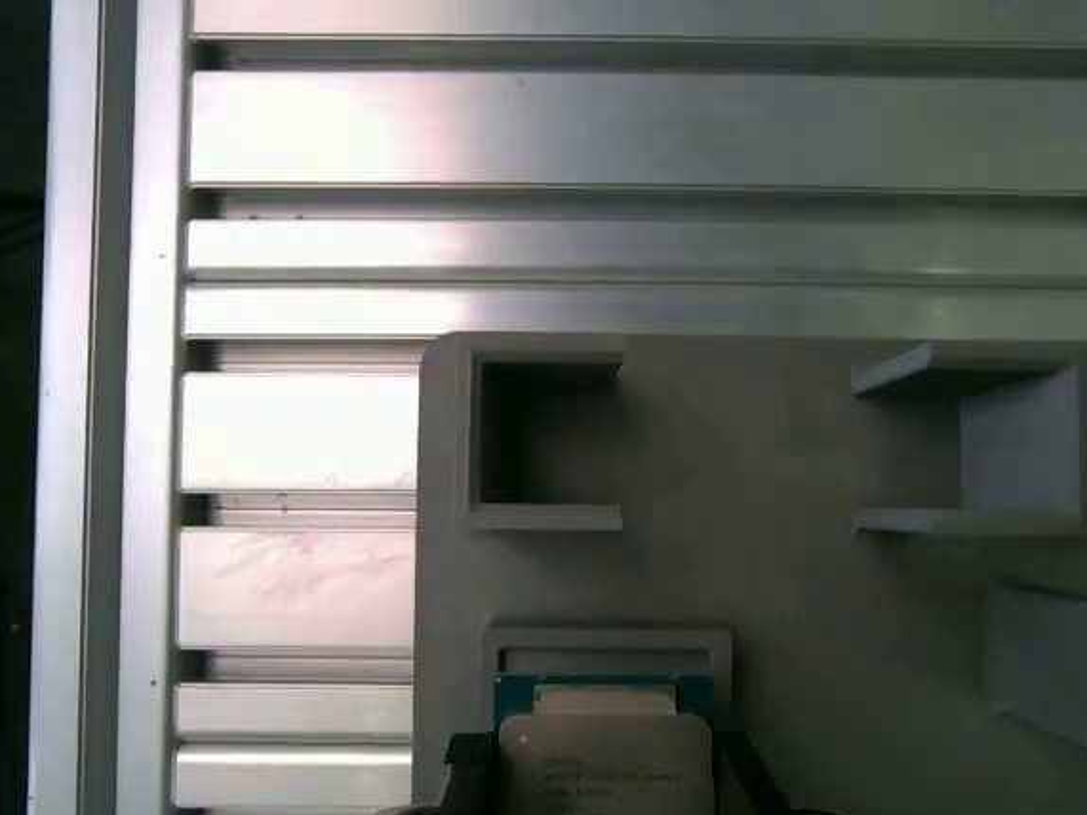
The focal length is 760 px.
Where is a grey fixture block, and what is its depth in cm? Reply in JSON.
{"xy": [1021, 400], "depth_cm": 16.3}
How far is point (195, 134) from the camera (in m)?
0.197
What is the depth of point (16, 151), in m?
1.059
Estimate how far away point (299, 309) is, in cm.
19.7
